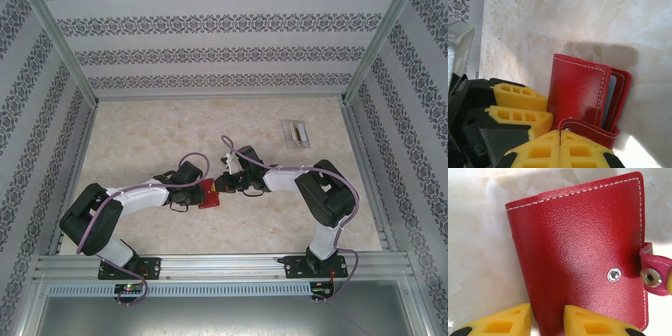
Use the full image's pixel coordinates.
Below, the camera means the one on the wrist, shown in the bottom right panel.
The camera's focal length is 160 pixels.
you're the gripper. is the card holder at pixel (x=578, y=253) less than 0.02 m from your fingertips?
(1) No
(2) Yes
(1)
